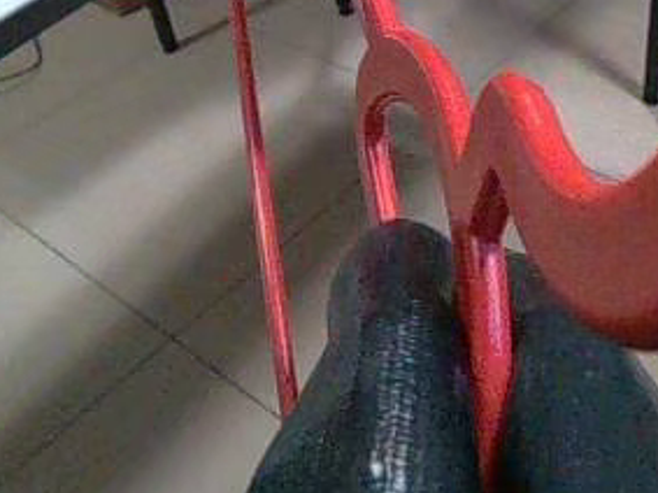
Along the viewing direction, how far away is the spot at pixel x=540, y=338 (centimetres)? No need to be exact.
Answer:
7 centimetres
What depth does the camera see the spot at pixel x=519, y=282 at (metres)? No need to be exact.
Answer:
0.08 metres
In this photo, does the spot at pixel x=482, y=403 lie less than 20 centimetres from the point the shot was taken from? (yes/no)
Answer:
yes
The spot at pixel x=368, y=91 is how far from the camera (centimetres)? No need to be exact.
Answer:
11 centimetres
